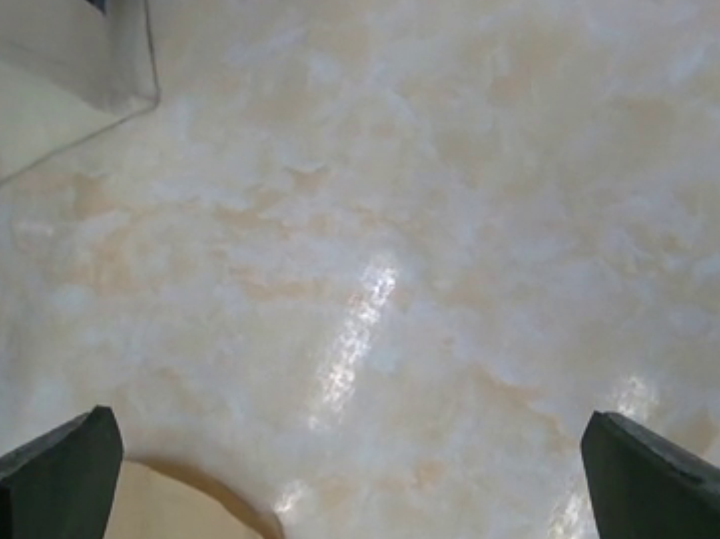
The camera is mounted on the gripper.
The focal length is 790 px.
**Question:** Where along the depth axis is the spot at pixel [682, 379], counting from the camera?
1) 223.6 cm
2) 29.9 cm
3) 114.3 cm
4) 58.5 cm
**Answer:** 2

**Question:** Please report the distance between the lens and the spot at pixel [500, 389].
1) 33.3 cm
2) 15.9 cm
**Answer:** 1

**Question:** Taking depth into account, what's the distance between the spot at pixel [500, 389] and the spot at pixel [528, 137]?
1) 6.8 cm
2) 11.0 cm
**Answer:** 2

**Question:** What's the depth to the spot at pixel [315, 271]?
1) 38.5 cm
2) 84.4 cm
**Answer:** 1

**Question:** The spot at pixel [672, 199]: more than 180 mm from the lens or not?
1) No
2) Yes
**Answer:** 2

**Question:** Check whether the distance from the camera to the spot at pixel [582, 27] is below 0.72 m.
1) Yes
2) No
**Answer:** 1

